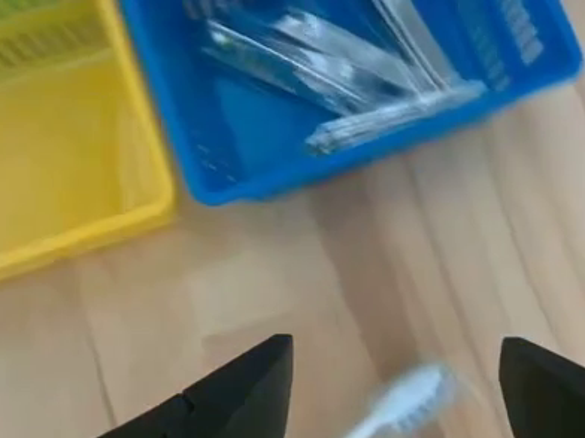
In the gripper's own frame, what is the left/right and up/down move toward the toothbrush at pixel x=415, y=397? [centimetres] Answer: right by 1.4, down by 7.0
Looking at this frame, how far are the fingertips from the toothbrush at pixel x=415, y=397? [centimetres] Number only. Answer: 11.1
